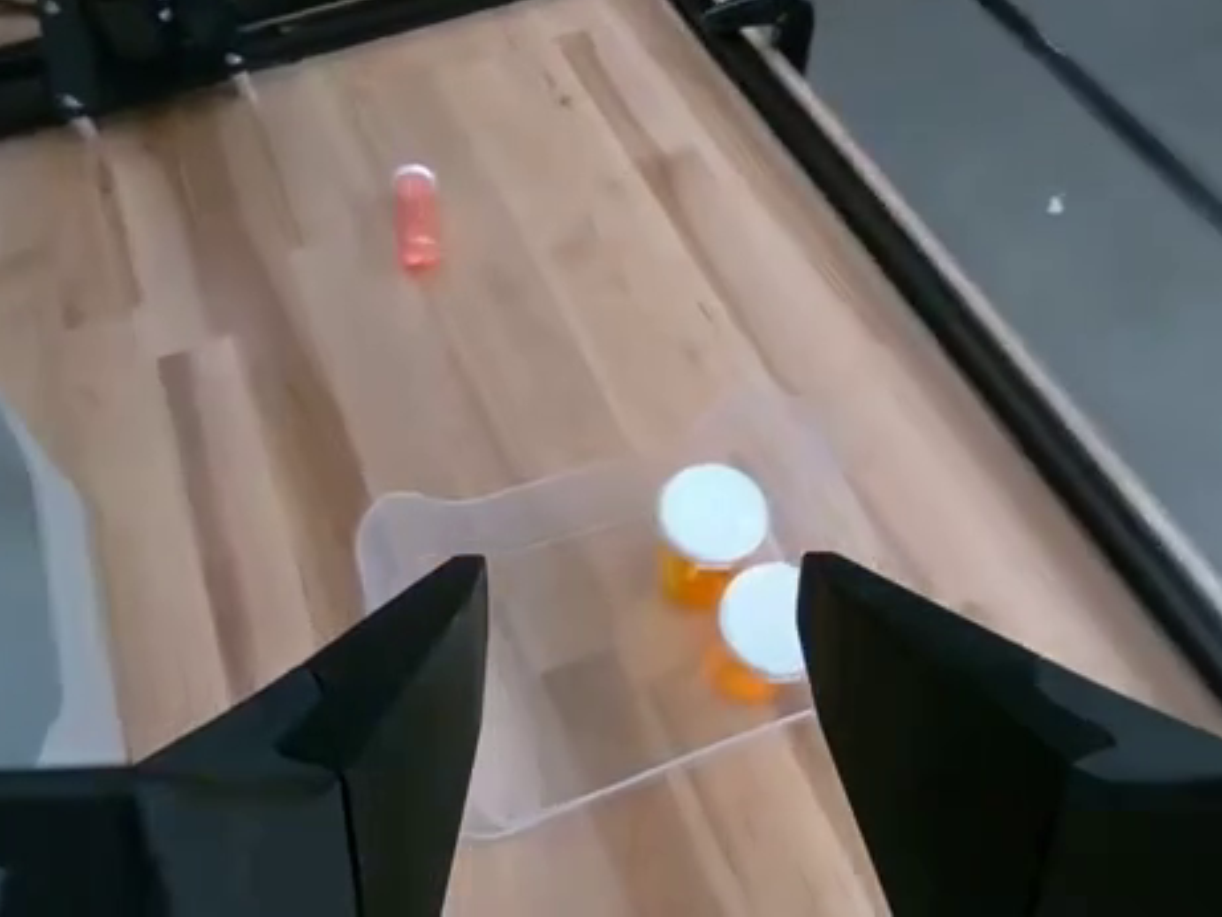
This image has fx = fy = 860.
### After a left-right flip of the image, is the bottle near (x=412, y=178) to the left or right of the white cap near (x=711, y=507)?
Right

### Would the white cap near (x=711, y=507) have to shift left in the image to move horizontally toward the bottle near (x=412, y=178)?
Yes

